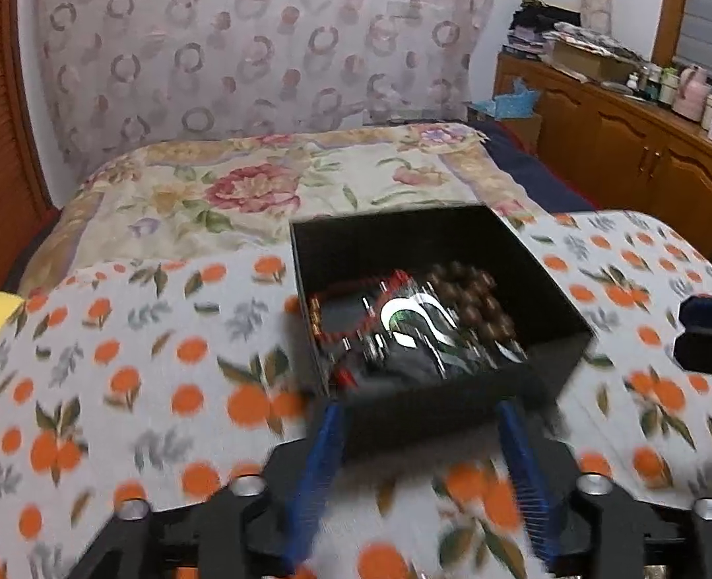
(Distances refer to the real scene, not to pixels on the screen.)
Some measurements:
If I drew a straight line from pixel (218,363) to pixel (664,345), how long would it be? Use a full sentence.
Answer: The direct distance between pixel (218,363) and pixel (664,345) works out to 0.305 m.
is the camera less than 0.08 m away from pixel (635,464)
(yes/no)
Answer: No.
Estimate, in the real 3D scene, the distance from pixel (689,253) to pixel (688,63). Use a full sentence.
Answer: Pixel (688,63) lies at a distance from pixel (689,253) of about 1.753 m.
